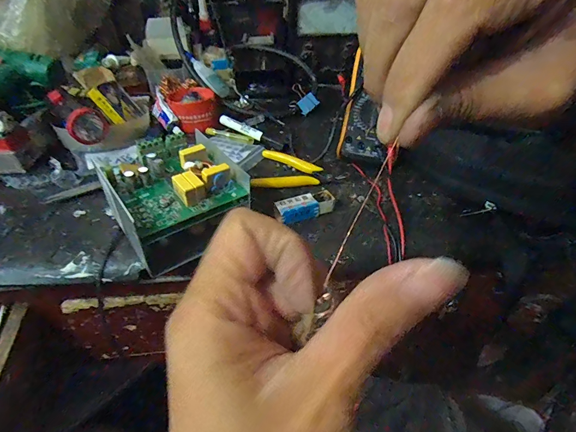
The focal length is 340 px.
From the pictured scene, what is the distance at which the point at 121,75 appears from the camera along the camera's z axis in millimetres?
614

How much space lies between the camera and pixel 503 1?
0.101 meters

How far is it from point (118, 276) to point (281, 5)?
1.994 ft

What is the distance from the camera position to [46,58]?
51.6 centimetres

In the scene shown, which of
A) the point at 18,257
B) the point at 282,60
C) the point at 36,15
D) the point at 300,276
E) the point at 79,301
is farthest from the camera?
the point at 282,60

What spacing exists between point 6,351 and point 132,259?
6.49 inches

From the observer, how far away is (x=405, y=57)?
0.372ft

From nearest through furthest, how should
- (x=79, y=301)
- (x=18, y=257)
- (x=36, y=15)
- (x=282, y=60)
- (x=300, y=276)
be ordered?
(x=300, y=276) < (x=18, y=257) < (x=79, y=301) < (x=36, y=15) < (x=282, y=60)

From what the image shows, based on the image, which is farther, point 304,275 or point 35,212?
point 35,212

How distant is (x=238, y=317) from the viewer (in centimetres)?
11.0

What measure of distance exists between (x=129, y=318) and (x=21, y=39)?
1.515 feet

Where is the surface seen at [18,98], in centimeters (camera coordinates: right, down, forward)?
(-38.9, -17.0, 49.2)

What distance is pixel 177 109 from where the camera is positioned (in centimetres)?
54.6

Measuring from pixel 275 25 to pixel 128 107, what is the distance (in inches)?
14.32

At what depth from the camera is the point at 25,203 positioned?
1.335 feet

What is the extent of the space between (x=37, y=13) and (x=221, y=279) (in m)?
0.651

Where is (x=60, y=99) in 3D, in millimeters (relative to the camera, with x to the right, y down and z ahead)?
(-315, -161, 471)

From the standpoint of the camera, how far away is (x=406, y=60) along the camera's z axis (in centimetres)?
11.3

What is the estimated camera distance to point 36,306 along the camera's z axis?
1.250 ft

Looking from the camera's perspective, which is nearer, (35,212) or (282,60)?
(35,212)

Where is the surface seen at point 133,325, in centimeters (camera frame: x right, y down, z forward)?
(-18.6, 13.2, 41.0)

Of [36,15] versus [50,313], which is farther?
[36,15]

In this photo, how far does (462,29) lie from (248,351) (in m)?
0.118
